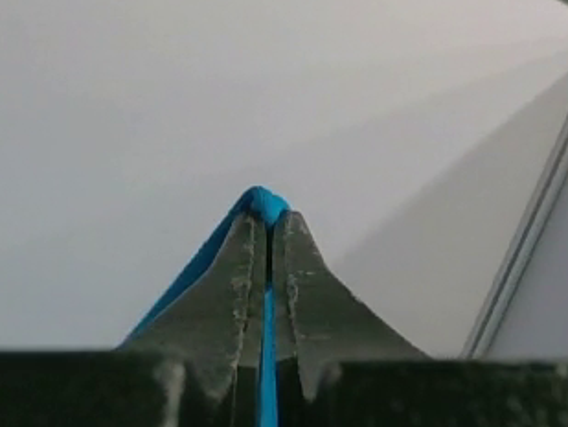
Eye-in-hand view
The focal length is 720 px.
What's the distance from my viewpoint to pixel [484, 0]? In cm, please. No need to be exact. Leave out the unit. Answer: 90
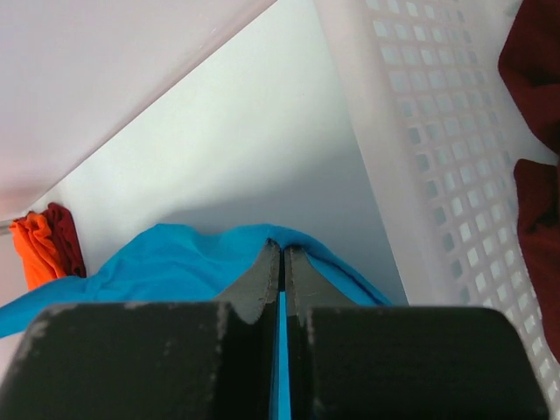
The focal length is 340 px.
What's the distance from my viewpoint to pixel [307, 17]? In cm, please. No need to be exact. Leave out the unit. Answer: 26
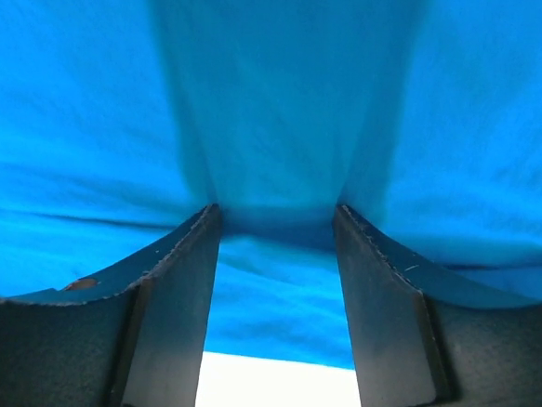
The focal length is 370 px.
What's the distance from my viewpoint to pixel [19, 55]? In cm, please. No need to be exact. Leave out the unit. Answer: 12
